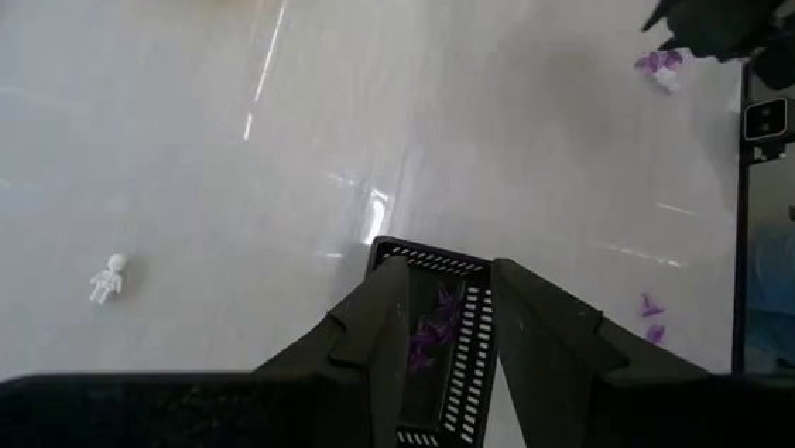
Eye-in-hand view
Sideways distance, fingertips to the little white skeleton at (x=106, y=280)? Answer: Left 22.4 cm.
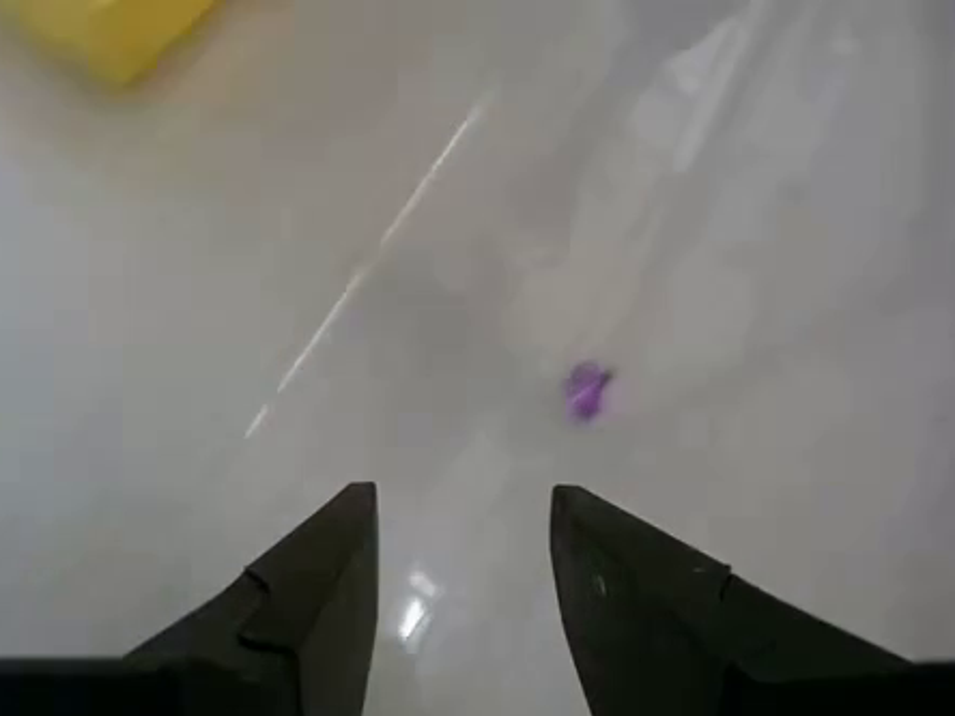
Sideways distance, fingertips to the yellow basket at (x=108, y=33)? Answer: Left 11.8 cm.
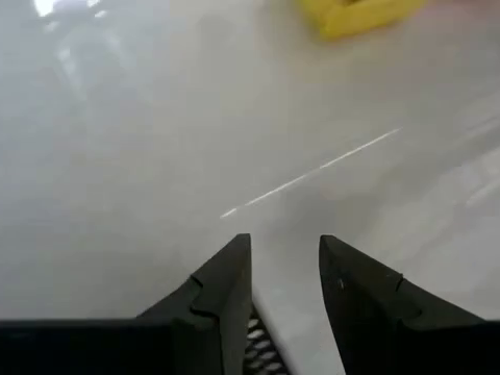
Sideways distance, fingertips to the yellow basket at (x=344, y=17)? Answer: Right 7.1 cm.
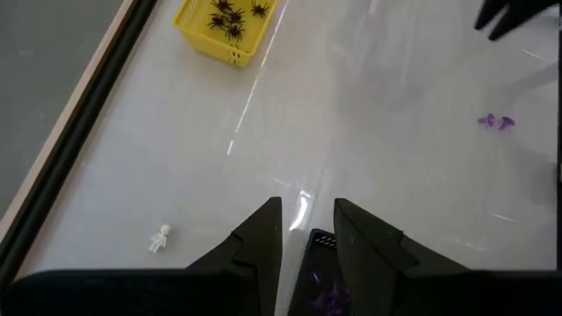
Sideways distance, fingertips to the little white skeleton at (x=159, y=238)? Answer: Left 16.5 cm.
